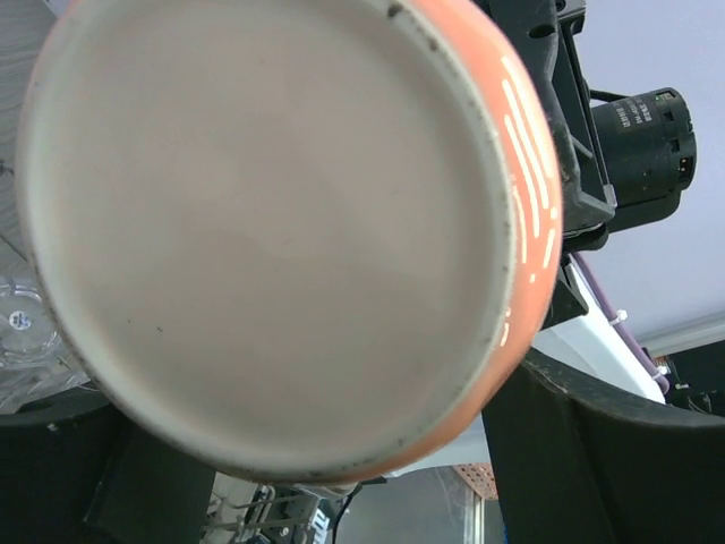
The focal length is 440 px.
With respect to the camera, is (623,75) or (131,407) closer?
(131,407)

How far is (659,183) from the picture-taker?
22.5 centimetres

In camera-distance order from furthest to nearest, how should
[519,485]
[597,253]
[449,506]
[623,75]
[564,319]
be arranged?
[449,506] → [597,253] → [623,75] → [564,319] → [519,485]

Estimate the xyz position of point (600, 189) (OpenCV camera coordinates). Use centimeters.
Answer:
(8.8, -3.1, 16.3)

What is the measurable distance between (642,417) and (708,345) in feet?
2.865

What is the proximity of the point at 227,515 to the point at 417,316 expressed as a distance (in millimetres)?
548

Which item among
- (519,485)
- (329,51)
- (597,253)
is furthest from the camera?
(597,253)

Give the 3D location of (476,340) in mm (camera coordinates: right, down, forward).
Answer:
(14, 8, 55)

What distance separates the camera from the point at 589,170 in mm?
162

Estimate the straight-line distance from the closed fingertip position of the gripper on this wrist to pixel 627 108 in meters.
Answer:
0.186

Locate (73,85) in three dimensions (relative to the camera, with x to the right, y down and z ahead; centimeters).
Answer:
(-4.0, -2.6, 6.0)

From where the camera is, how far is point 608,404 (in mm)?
77

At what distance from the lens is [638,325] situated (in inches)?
29.18

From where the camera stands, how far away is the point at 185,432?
65 mm

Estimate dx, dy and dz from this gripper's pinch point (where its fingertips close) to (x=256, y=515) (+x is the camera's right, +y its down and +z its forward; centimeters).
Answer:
(-12.6, 27.2, 37.8)

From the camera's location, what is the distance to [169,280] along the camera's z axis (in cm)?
6.2

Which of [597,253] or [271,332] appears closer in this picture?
[271,332]

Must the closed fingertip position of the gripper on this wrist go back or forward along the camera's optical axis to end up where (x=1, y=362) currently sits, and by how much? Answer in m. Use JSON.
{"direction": "forward", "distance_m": 0.127}

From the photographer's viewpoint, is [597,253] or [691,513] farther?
[597,253]

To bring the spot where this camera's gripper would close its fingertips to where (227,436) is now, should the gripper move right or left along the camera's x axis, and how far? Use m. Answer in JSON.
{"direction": "left", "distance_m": 0.018}

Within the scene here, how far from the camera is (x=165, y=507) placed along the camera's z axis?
9.0 centimetres

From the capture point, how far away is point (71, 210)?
6.3cm

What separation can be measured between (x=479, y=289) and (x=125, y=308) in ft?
0.165

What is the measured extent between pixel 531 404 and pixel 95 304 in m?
0.086

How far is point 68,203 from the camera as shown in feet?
0.206

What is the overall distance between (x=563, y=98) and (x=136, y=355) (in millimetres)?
170
